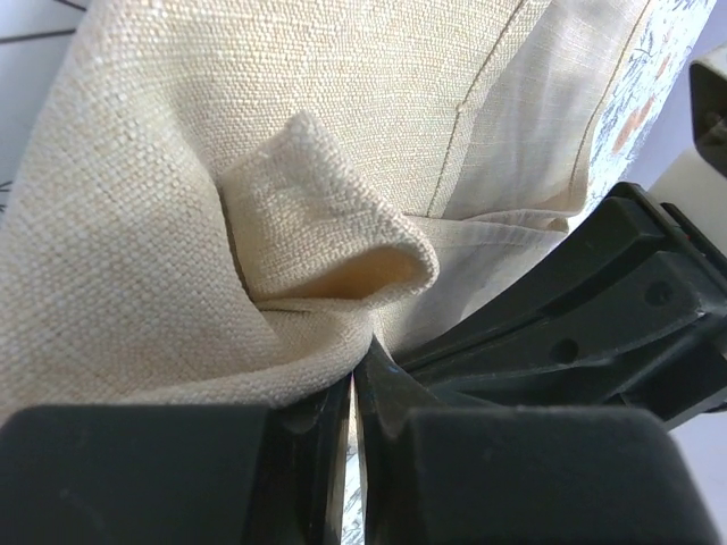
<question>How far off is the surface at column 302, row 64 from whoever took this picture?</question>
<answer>3.6in</answer>
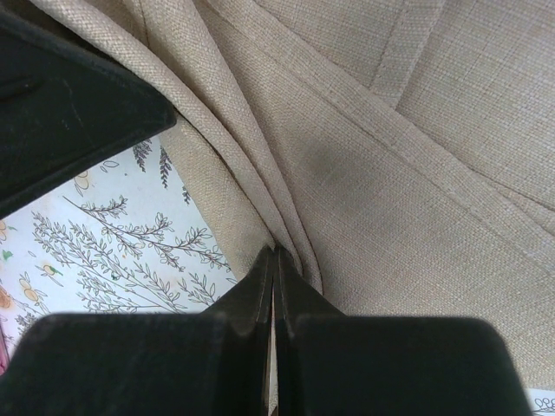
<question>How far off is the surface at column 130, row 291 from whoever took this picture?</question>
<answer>8.1in</answer>
